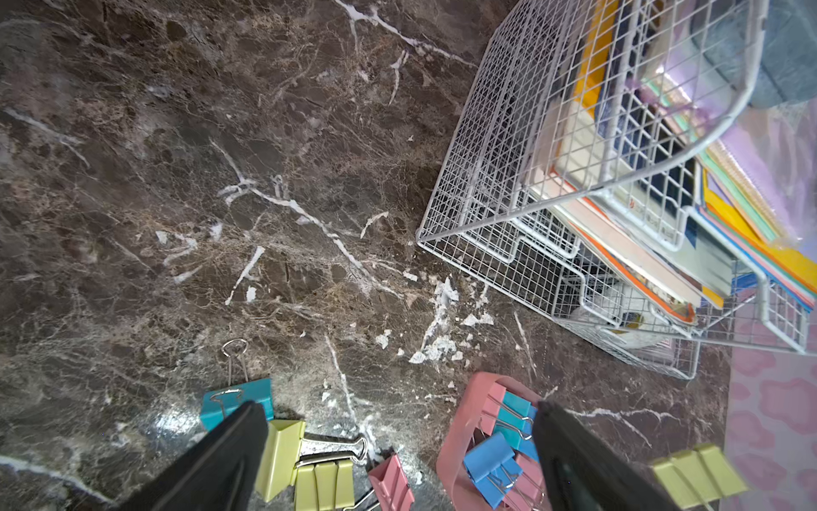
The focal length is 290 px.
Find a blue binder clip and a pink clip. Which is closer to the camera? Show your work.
Blue binder clip: at (219, 403), depth: about 22.0 cm
Pink clip: at (387, 476), depth: about 27.3 cm
Depths: 22.0 < 27.3
Closer to the camera: blue binder clip
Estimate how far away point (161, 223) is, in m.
0.238
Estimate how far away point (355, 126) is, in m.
0.309
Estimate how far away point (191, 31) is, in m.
0.259
